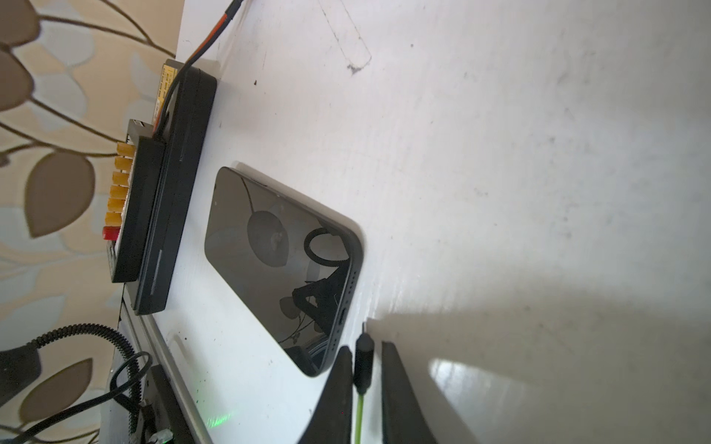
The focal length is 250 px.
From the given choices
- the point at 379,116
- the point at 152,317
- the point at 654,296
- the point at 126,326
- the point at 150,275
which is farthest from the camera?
the point at 126,326

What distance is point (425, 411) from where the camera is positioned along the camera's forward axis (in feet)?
0.294

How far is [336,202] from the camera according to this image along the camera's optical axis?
122 mm

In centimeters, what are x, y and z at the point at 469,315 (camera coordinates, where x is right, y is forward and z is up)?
(3.6, 8.3, -3.0)

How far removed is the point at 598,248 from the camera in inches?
2.53

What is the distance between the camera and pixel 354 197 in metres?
0.116

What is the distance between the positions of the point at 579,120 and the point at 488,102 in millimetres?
25

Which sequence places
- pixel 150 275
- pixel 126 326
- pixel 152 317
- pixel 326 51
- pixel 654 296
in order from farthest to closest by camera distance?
1. pixel 126 326
2. pixel 152 317
3. pixel 150 275
4. pixel 326 51
5. pixel 654 296

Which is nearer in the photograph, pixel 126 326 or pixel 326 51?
pixel 326 51

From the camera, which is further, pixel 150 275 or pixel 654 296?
pixel 150 275

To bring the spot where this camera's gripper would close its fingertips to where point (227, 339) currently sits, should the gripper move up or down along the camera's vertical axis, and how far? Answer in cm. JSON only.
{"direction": "down", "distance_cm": 3.0}

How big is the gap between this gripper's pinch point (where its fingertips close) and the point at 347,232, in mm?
48

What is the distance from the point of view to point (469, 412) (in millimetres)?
81

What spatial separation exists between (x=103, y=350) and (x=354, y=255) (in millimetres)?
567

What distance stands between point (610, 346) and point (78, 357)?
641 millimetres

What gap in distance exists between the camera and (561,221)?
0.069 meters

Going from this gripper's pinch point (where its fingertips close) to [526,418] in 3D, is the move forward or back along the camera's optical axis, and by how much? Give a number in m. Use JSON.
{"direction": "back", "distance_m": 0.023}

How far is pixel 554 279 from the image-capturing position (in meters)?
0.070

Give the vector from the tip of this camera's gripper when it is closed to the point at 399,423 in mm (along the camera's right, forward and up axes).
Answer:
(9, -34, 3)

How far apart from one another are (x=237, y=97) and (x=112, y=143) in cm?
30.4

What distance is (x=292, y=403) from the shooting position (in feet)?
0.431

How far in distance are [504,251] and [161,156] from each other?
0.943 feet

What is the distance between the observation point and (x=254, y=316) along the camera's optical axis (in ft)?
0.476

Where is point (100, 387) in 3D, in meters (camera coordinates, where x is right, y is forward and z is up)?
(-0.447, 0.427, -0.272)

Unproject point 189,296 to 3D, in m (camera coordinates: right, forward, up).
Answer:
(-0.160, 0.232, -0.068)

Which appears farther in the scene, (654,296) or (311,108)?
(311,108)

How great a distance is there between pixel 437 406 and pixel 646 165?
0.292 ft
